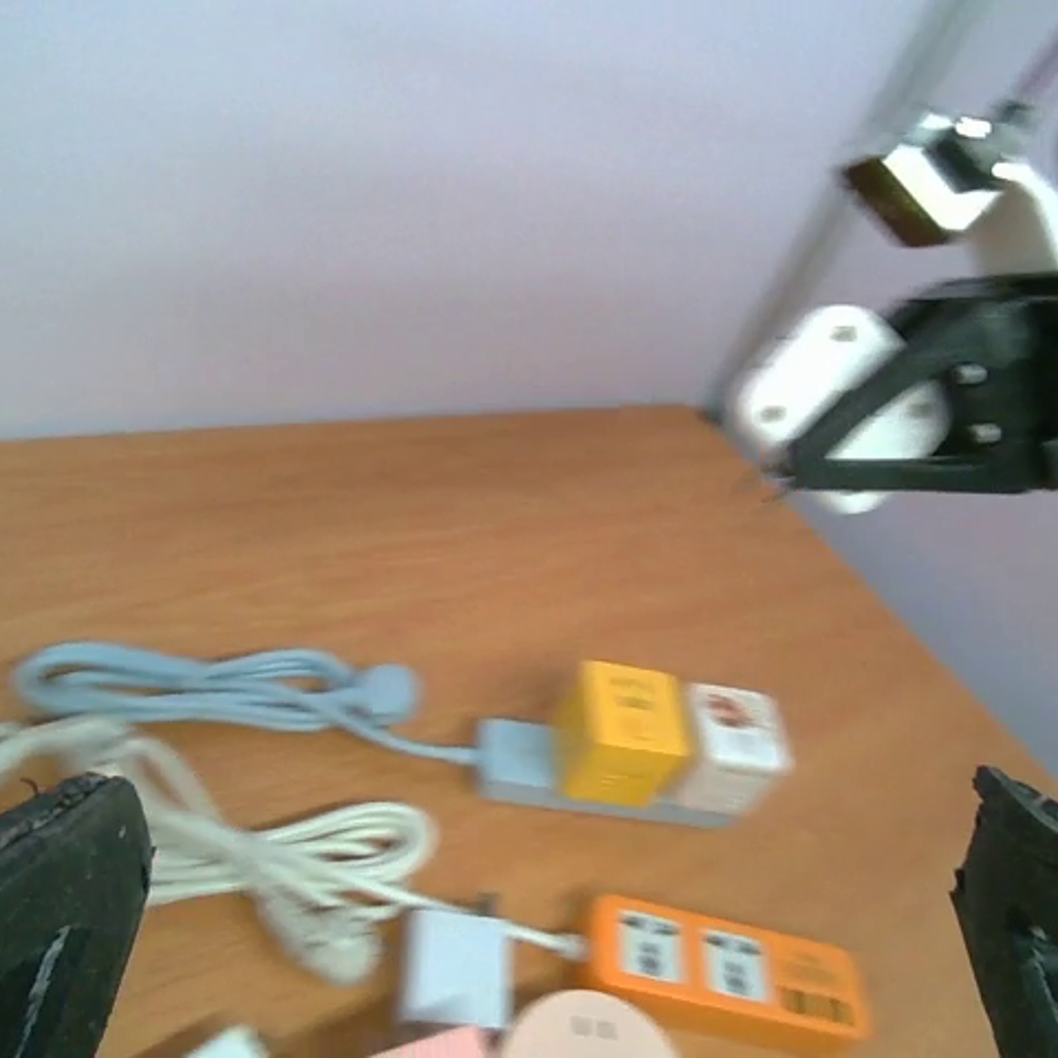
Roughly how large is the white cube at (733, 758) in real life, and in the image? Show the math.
Actual size ≈ 7.2 cm
Edge pixels: (727, 811), (742, 691)
Apparent size = sqrt((742 - 727)^2 + (811 - 691)^2) = 121 px
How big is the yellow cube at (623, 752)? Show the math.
Actual size ≈ 8.1 cm
Edge pixels: (623, 666), (623, 805)
Apparent size = 805 - 666 = 139 px
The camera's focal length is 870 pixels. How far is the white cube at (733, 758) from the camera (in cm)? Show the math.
Depth = focal length * actual size / apparent size = 870 * 7.2 / 121 = 51.8 cm
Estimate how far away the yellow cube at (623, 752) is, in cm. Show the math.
Depth = focal length * actual size / apparent size = 870 * 8.1 / 139 = 50.7 cm
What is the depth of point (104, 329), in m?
0.582
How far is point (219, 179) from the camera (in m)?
0.549
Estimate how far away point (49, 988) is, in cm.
8.0
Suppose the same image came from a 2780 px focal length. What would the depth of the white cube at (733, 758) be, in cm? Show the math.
Depth = focal length * actual size / apparent size = 2780 * 7.2 / 121 = 165.4 cm
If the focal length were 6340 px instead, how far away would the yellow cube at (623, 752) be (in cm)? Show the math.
Depth = focal length * actual size / apparent size = 6340 * 8.1 / 139 = 369.5 cm
